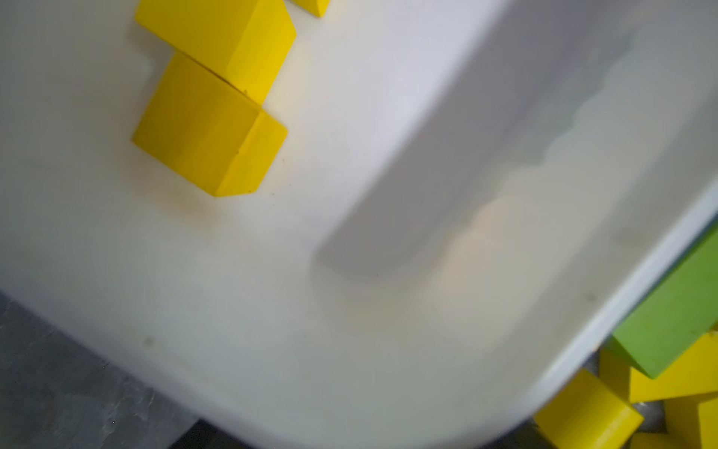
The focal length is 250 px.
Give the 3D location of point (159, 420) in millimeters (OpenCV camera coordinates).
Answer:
(-97, 91, 120)

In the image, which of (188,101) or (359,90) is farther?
(359,90)

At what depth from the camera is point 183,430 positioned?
0.396 feet

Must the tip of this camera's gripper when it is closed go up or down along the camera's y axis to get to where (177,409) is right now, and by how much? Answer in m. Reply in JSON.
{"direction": "down", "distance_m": 0.035}

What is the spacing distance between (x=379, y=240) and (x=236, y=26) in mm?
84

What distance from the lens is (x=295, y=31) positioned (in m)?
0.097

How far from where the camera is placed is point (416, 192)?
0.107 m

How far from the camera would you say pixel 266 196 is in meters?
0.107

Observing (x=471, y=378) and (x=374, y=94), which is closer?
(x=471, y=378)

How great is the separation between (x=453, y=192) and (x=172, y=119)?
0.103 metres

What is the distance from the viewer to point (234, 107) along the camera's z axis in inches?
3.00

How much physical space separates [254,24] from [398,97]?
0.055 metres

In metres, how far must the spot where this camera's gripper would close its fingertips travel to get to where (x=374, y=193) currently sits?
0.062

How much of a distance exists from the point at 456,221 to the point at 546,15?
0.275ft

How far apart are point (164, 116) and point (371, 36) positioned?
0.078m

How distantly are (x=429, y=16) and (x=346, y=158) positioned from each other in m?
0.061

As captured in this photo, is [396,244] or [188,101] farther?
[396,244]

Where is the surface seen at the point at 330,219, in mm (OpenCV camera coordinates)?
(-13, 1, 108)

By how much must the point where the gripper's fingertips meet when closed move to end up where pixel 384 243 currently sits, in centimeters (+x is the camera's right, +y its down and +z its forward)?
(1.0, -4.0, 1.4)

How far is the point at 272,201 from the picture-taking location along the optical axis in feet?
0.352

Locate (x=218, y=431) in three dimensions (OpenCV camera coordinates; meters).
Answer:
(-0.033, 0.046, 0.057)

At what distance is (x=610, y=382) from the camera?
0.122m

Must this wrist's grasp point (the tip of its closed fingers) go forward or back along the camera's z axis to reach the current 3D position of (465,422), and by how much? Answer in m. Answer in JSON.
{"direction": "back", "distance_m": 0.040}

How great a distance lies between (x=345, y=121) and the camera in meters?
0.103

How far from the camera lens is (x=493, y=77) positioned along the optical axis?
4.00 inches
